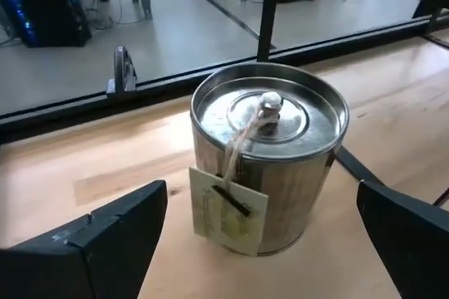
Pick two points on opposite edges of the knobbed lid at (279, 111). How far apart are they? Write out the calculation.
Physical span: about 7.3 cm
Opposite edges: (191, 108), (347, 115)
Span in pixels = sqrt((347 - 191)^2 + (115 - 108)^2) = 156 px
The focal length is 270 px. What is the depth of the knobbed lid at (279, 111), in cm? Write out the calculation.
Depth = focal length * physical span / span in pixels = 270 * 7.3 / 156 = 12.6 cm
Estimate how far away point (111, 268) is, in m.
0.069
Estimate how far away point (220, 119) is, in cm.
12.3
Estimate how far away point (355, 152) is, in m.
0.233
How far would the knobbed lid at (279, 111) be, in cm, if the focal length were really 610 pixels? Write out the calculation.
Depth = focal length * physical span / span in pixels = 610 * 7.3 / 156 = 28.5 cm
